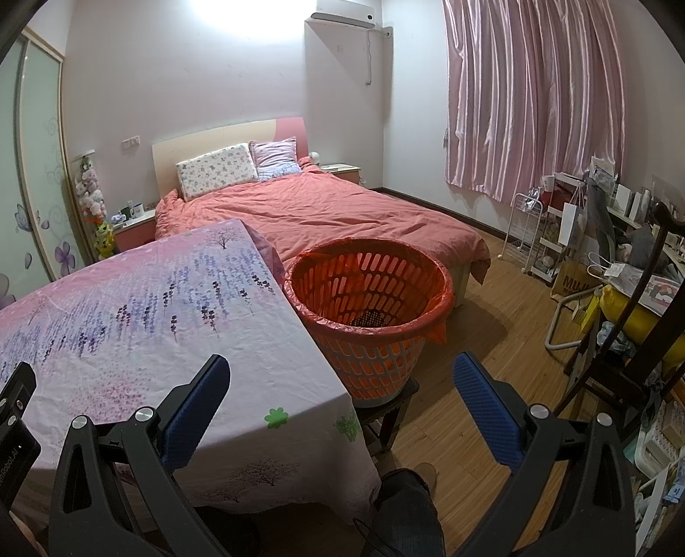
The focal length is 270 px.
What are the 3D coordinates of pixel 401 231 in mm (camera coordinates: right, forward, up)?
(264, 1184, 211)

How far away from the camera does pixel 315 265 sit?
52.2 centimetres

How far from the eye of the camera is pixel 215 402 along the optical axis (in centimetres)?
8.9

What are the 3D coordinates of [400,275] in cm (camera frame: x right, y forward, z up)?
(12.1, 55.9, 0.6)

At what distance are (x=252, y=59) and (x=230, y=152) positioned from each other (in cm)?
101.0

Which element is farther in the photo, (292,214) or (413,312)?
(292,214)

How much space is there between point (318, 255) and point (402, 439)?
0.757m

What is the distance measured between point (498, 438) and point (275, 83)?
2900mm

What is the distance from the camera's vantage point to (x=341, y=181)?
6.709 feet

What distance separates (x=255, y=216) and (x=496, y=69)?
92.95 inches

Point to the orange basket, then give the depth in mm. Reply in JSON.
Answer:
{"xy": [369, 300], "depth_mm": 617}

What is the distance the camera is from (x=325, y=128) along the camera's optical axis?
2.613 metres

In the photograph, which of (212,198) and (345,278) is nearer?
(345,278)

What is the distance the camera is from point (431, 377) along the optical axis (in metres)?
1.079

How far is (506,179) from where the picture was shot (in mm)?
1926

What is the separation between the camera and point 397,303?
1.932 ft

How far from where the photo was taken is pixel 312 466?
0.834 feet
